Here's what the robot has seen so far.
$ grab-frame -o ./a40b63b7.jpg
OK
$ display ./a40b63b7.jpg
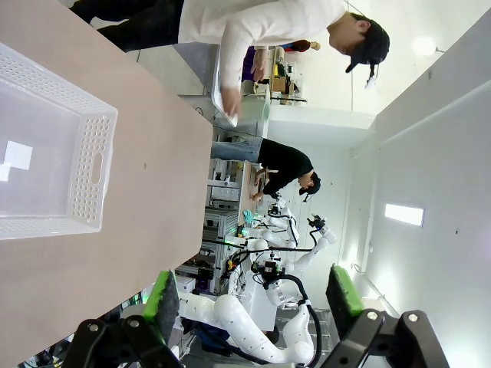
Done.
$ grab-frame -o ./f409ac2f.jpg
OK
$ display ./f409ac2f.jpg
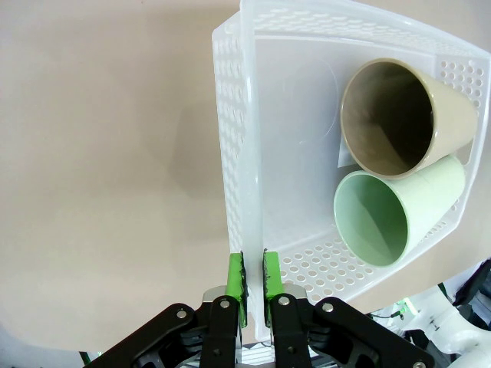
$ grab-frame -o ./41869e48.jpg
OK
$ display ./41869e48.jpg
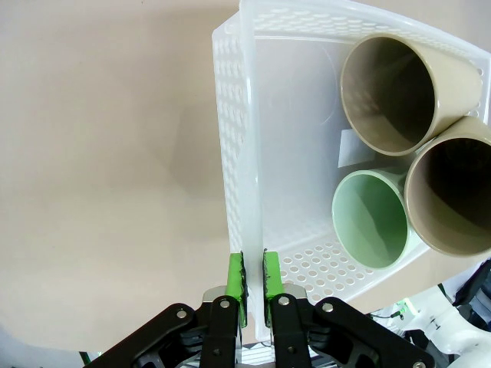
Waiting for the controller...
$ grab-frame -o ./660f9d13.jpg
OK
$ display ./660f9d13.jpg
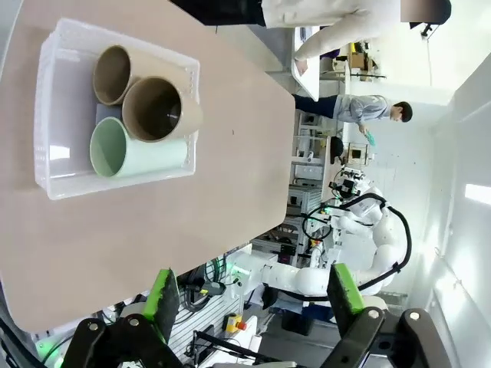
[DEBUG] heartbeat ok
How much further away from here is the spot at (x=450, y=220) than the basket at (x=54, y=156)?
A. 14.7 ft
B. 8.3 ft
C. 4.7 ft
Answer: B
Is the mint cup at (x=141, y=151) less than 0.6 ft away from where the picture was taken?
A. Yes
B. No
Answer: B
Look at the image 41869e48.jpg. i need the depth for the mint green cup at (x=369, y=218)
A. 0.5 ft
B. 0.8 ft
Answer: B
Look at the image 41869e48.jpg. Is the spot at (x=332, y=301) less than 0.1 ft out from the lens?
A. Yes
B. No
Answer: B
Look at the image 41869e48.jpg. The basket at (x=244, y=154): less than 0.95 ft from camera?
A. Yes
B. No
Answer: A
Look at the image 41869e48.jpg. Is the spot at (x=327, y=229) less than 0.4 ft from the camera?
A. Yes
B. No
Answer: B
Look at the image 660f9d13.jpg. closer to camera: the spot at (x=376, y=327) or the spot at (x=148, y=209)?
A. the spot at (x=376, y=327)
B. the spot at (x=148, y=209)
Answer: A
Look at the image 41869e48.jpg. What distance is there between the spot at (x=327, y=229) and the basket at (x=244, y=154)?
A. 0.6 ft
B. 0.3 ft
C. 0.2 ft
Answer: A
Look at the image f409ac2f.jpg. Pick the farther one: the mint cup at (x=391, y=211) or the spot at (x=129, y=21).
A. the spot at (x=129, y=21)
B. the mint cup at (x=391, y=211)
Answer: B
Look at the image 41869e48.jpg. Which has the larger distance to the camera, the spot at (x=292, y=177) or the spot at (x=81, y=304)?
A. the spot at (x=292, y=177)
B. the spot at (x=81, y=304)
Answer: B
